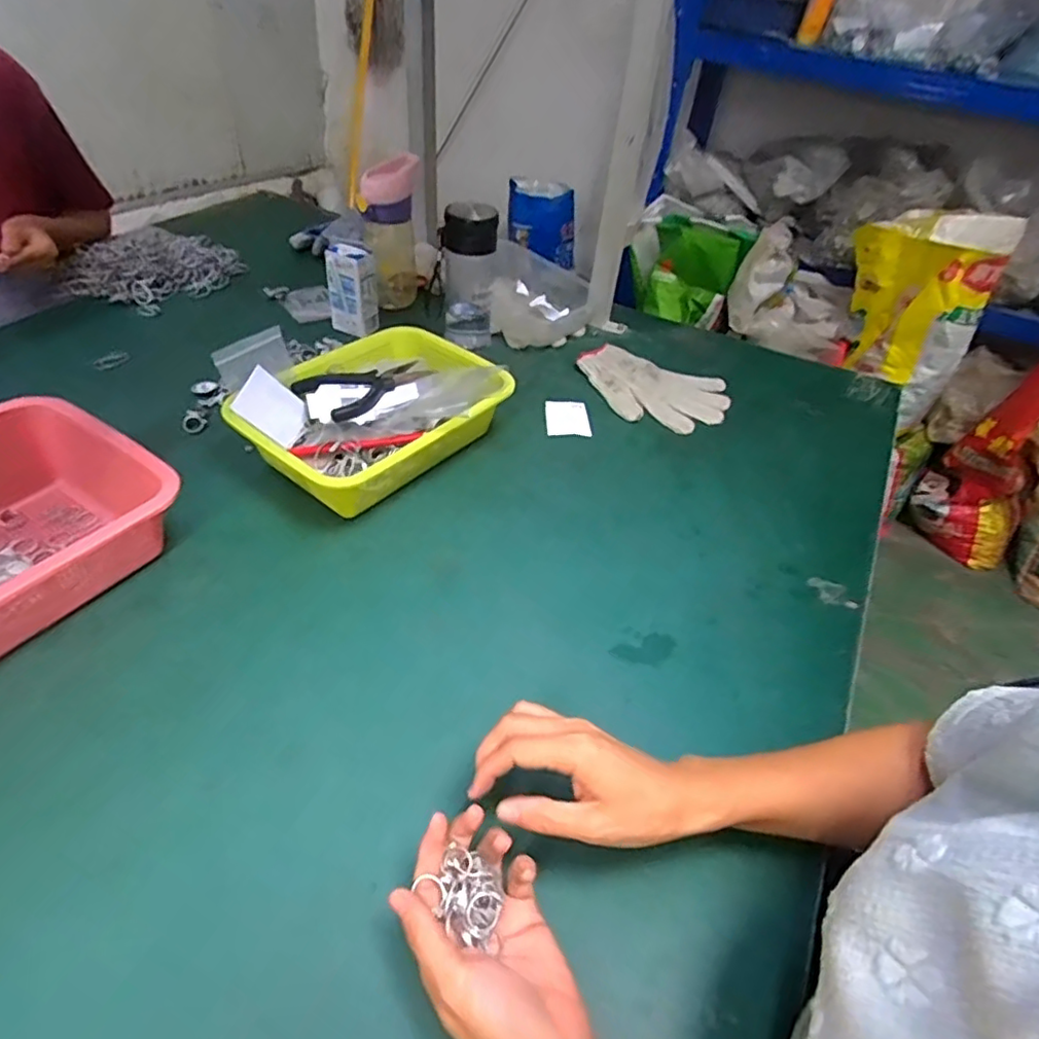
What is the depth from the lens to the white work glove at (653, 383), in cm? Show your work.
Edges: (576, 362), (728, 409)
Physical span across the line of sight ≈ 21.3 cm
Span in pixels = √((728 - 576)² + (409 - 362)²) = 159 px
Focal length ≈ 620 px
Distance from the camera = focal length × physical span / span in pixels = 620 × 21.3 / 159 = 83.1 cm
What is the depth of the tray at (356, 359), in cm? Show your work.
Edges: (221, 416), (515, 382)
Physical span across the line of sight ≈ 32.1 cm
Span in pixels = √((515 - 221)² + (416 - 382)²) = 296 px
Distance from the camera = focal length × physical span / span in pixels = 620 × 32.1 / 296 = 67.2 cm
